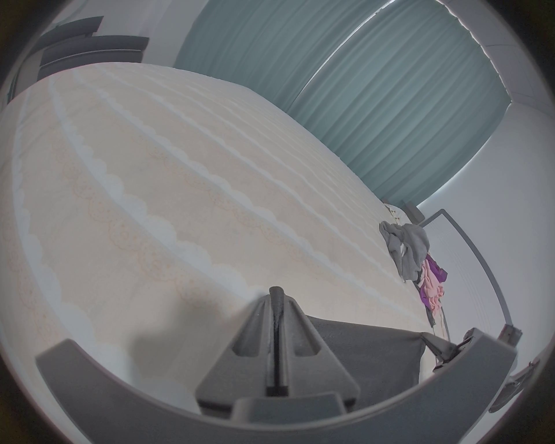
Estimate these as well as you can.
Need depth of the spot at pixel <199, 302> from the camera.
about 75 millimeters
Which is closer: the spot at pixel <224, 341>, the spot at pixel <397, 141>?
the spot at pixel <224, 341>
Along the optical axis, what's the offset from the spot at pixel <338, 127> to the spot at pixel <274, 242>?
about -1048 millimeters
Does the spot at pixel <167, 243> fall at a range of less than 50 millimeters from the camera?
no
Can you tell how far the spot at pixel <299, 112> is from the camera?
about 1210 millimeters
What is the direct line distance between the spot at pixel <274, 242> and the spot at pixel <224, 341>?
about 90 millimeters
